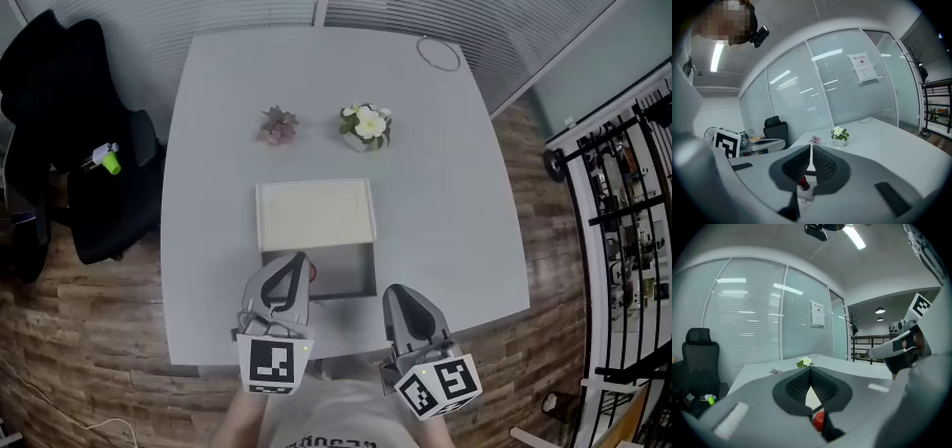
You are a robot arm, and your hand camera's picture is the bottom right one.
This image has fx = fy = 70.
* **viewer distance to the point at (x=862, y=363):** 55.6 centimetres.
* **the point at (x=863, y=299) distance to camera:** 171.2 centimetres.
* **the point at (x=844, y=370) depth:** 46.8 centimetres.
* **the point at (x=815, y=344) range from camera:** 113.8 centimetres.
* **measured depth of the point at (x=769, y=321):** 71.9 centimetres.
